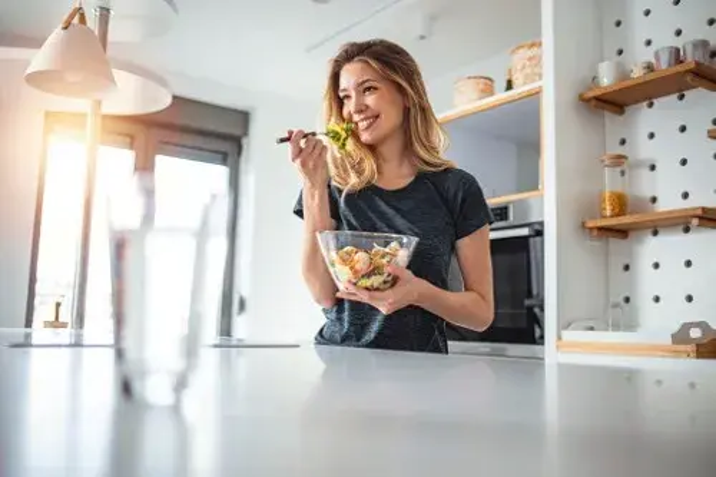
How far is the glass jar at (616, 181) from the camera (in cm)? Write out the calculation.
Edge pixels: (614, 153), (614, 216)
True size ≈ 21.2 cm
Size in pixels = 216 - 153 = 63 px
Focal length ≈ 670 px
Distance from the camera = focal length · true size / size in pixels = 670 · 21.2 / 63 = 225.5 cm
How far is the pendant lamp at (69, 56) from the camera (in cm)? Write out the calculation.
Edge pixels: (24, 74), (113, 74)
True size ≈ 20.2 cm
Size in pixels = 113 - 24 = 89 px
Distance from the camera = focal length · true size / size in pixels = 670 · 20.2 / 89 = 152.1 cm
